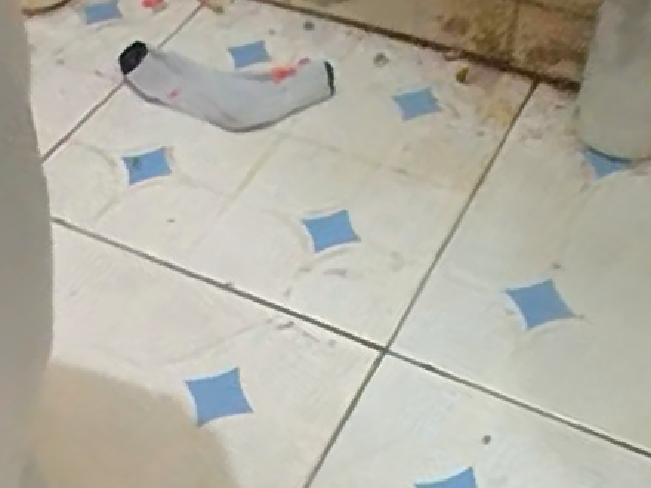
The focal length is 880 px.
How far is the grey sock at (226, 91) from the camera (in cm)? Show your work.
Edges: (120, 70), (334, 92)
Actual size ≈ 16.8 cm
Size in the image = √((334 - 120)² + (92 - 70)²) = 215 px
Depth = focal length × actual size / size in the image = 880 × 16.8 / 215 = 68.8 cm
